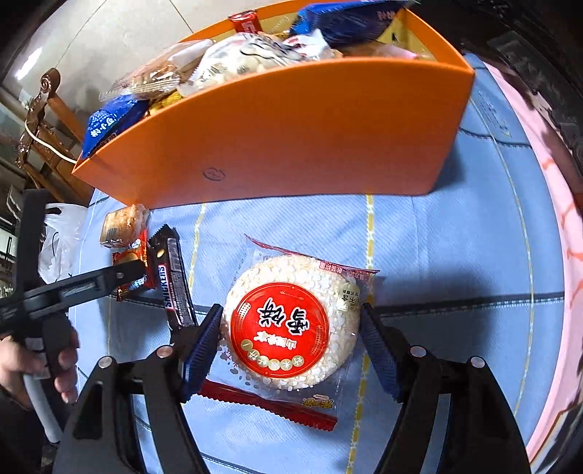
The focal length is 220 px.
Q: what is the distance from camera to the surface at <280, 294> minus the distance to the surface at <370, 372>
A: -22 mm
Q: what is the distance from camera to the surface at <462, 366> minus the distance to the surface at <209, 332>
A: -31 mm
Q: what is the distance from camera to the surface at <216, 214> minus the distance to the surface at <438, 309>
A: 74 mm
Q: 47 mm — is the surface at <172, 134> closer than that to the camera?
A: nope
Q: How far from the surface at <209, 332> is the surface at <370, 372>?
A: 106 mm
